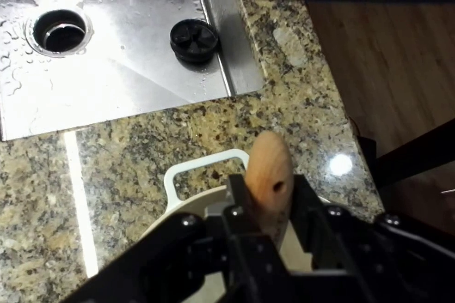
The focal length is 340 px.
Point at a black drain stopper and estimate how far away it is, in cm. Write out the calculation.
Position in the image: (194, 35)
Edges: (170, 40), (218, 40)
Span in the image = 218 - 170 = 48 px
Physical span ≈ 8.4 cm
Depth = focal length × physical span / span in the image = 340 × 8.4 / 48 = 59.5 cm
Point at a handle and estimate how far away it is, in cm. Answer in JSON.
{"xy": [231, 154], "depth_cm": 30.5}
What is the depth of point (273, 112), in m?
0.424
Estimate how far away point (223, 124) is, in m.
0.414
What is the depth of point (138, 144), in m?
0.398
